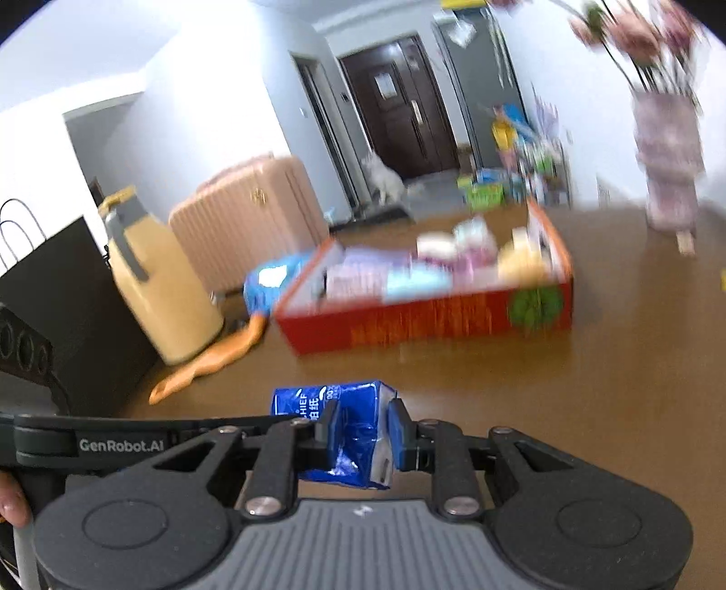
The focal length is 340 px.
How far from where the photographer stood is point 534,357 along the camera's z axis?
0.287 m

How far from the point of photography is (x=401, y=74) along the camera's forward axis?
3530 mm

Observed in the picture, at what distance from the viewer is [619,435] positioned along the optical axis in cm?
18.9

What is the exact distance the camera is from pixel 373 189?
4.014 meters

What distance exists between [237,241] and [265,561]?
0.652 m

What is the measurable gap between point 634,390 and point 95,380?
728 millimetres

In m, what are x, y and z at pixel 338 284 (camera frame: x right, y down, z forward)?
(-0.035, -0.056, 0.440)

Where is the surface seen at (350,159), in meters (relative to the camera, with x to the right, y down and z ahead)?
(-0.177, -2.008, 3.692)

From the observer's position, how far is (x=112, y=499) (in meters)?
0.045

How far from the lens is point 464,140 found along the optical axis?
387.2 centimetres

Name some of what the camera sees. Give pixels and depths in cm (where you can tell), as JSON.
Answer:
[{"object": "black bag", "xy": [59, 308]}, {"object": "orange cloth", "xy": [213, 359], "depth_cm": 48.0}, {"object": "yellow jug", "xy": [159, 281], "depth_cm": 46.3}]

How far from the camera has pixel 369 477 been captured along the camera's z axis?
124 millimetres

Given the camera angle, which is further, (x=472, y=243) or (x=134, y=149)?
(x=134, y=149)

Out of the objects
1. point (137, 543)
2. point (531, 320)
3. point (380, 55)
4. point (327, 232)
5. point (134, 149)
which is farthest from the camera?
point (380, 55)

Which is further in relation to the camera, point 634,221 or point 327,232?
point 327,232

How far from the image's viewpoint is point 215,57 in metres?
2.010

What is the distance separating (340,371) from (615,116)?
125.7 centimetres

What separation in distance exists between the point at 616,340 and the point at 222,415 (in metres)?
0.437
